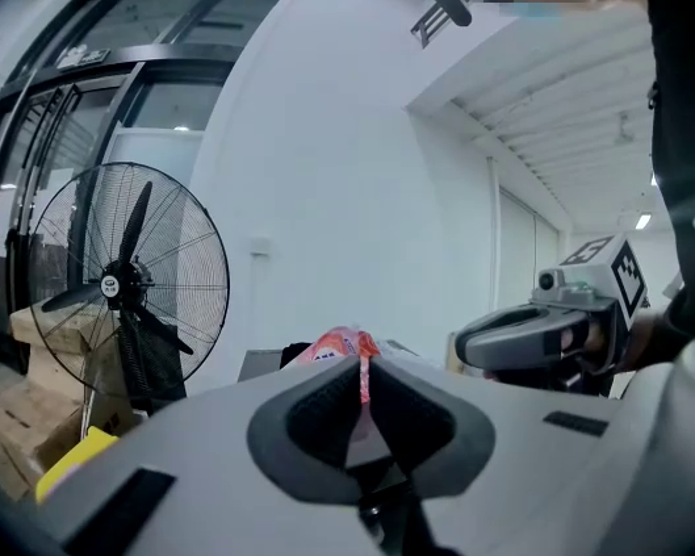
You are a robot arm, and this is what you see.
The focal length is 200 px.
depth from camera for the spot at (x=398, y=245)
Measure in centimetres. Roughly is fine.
Approx. 117 cm.
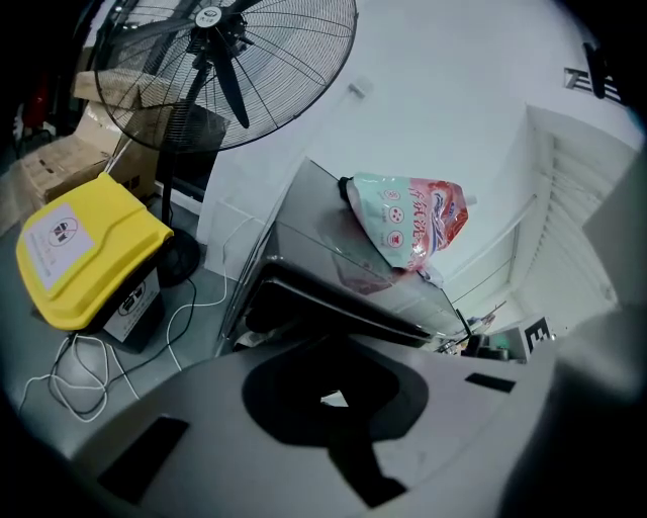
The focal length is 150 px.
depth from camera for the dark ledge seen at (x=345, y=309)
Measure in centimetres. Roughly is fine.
Approx. 12 cm.
